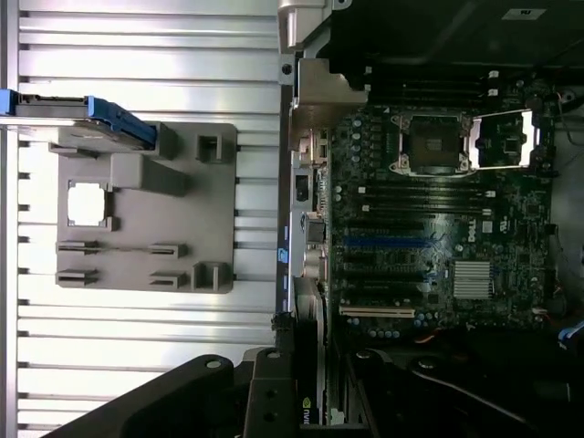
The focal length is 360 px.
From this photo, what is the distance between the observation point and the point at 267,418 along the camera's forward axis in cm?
7.5

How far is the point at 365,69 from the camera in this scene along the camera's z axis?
406mm

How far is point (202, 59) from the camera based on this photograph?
0.439 metres

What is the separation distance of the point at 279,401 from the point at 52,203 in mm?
476

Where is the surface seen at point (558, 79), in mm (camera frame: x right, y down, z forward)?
(320, -172, 425)

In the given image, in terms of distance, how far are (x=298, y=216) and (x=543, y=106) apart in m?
0.350

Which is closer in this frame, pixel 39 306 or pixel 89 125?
pixel 89 125

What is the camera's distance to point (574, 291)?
16.85 inches

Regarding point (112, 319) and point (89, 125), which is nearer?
point (89, 125)

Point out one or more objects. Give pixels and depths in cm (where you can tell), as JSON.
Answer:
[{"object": "motherboard", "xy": [438, 274], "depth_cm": 42.3}, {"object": "gpu", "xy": [318, 401]}]

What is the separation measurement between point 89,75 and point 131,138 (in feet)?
0.537

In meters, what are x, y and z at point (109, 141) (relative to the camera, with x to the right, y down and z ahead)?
(-0.180, -0.081, 0.355)

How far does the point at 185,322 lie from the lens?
44.5cm

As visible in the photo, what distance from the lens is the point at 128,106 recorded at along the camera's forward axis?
443 millimetres

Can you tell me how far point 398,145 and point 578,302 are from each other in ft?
0.943

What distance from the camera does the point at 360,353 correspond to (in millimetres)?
111

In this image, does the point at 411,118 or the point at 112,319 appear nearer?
the point at 411,118

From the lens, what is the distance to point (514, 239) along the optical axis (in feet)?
1.384
